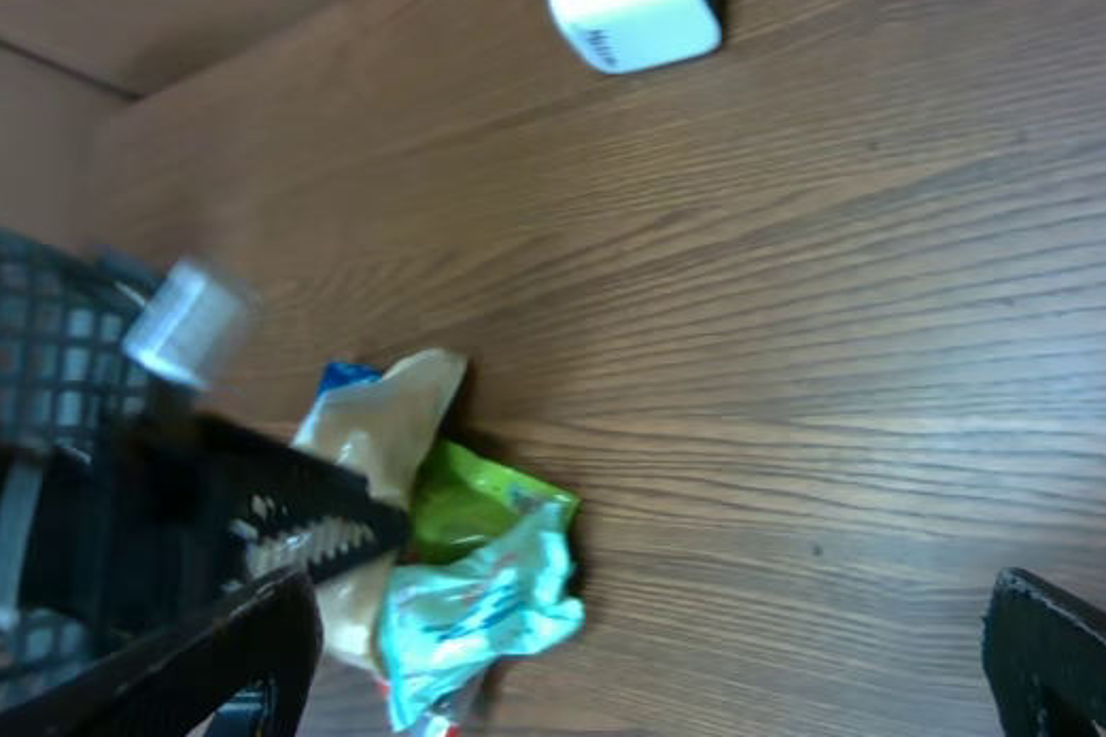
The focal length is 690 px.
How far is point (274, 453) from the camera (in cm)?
30.7
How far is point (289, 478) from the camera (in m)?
0.26
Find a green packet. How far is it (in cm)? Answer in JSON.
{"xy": [476, 495], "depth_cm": 42.1}
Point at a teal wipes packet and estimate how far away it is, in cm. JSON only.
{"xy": [476, 610], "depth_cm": 36.0}
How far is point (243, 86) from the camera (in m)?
0.68
